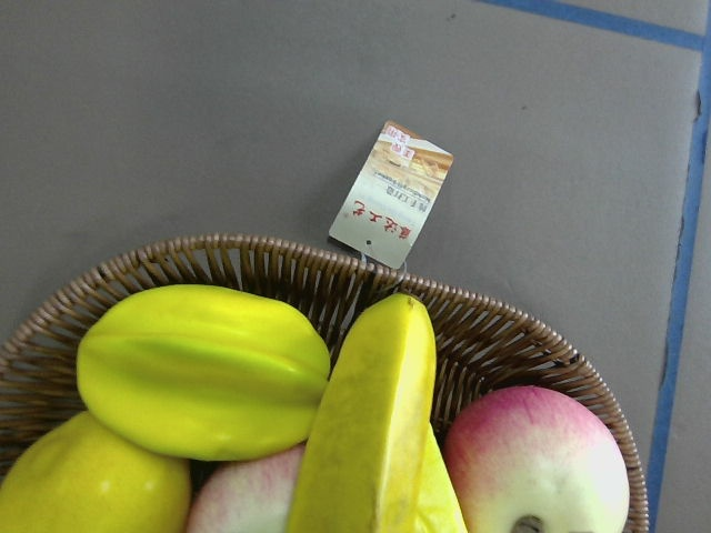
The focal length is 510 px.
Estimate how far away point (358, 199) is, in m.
0.268
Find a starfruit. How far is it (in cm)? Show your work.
Position in the image: (206, 372)
Endpoints: (188, 458), (215, 286)
Size in pixels = sqrt((215 - 188)**2 + (458 - 286)**2) = 174 px
Physical size ~ 7.1 cm
Depth = focal length * physical size / size in pixels = 510 * 7.1 / 174 = 20.8 cm
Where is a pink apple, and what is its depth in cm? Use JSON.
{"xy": [531, 458], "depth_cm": 20.1}
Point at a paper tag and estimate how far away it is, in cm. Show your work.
Position in the image: (383, 213)
Endpoints: (363, 252), (422, 139)
Size in pixels = sqrt((422 - 363)**2 + (252 - 139)**2) = 127 px
Physical size ~ 7.1 cm
Depth = focal length * physical size / size in pixels = 510 * 7.1 / 127 = 28.5 cm
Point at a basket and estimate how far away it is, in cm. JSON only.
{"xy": [492, 347], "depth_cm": 25.9}
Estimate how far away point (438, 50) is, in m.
0.285
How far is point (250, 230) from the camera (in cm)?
27.1
